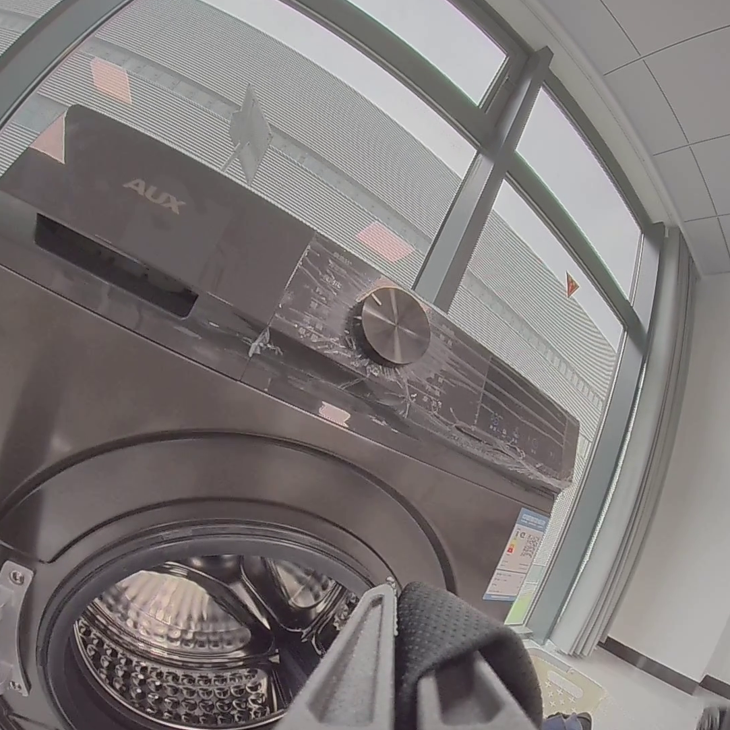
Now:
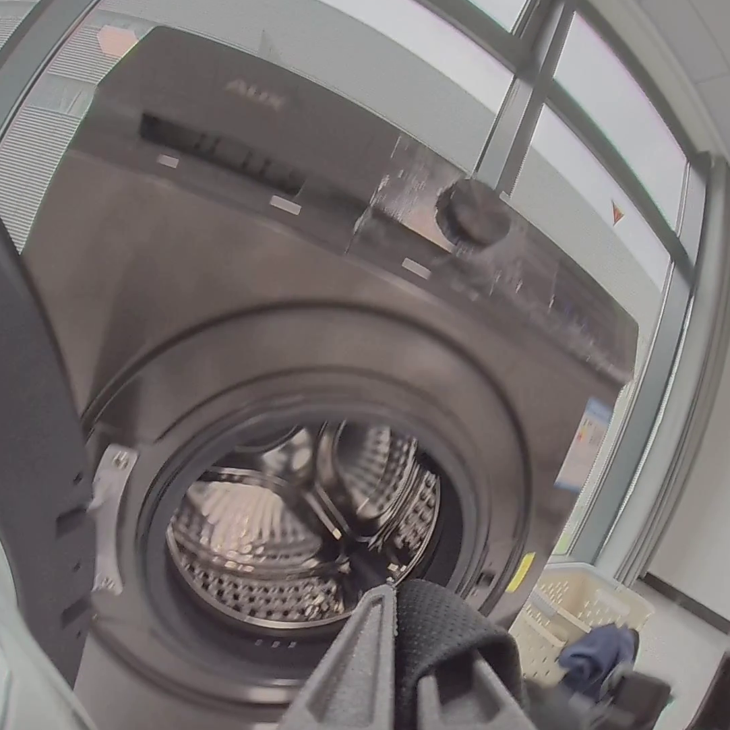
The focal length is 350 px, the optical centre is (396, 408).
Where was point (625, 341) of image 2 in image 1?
[561, 446]
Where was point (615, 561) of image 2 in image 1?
[574, 628]
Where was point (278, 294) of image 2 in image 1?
[168, 422]
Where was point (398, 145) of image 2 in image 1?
[305, 256]
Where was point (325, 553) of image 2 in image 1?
[254, 645]
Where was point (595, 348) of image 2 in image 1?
[526, 460]
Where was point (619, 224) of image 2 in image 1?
[575, 294]
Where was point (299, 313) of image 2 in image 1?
[193, 441]
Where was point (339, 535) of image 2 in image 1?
[269, 625]
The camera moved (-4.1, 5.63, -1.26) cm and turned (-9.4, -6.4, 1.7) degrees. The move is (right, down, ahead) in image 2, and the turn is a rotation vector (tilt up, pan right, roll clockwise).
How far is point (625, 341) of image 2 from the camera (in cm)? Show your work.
In image 1: (561, 446)
Lens distortion: too large to triangulate
Depth ≈ 37.4 cm
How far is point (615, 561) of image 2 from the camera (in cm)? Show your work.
In image 1: (574, 628)
Lens distortion: too large to triangulate
Depth ≈ 169.5 cm
